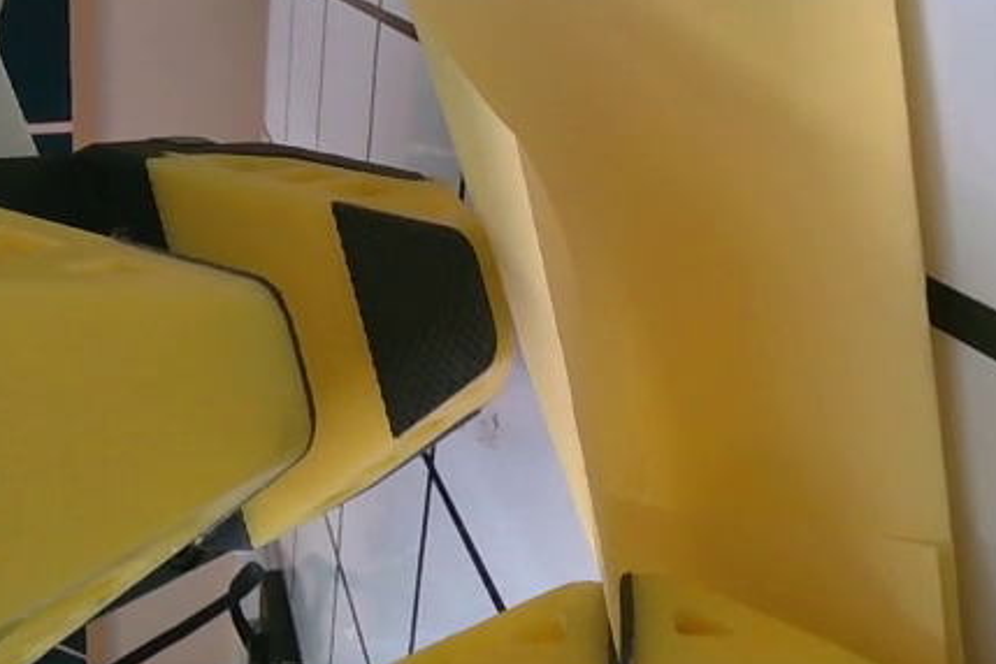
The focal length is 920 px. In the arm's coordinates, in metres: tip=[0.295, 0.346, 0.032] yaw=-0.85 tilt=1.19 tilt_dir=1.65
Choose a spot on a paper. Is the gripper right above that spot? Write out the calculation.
Paper: at (674, 29)
Going straight down, the gripper lands at: (623, 631)
Error right in the image ~ -0.007 m (measured parallel to the ground, though from here the point appears right of the landing spot)
Error up in the image ~ 0.068 m
Image right, in the arm's axes = (cos(yaw), sin(yaw)) = (cos(-0.85), sin(-0.85)) = (0.660, -0.751)
Image up, in the arm's axes = (-sin(yaw), cos(yaw)) = (0.751, 0.660)
Move = error right * image right + error up * image up = -0.007 * (0.660, -0.751) + 0.068 * (0.751, 0.660) = (0.046, 0.050) m
New position = tip + move = (0.295, 0.346) + (0.046, 0.050) = (0.341, 0.396) m
Distance to move = sqrt(0.046**2 + 0.050**2) = 0.068 m
Lined up (within 0.02 m)? 0.068 >= 0.02, so no
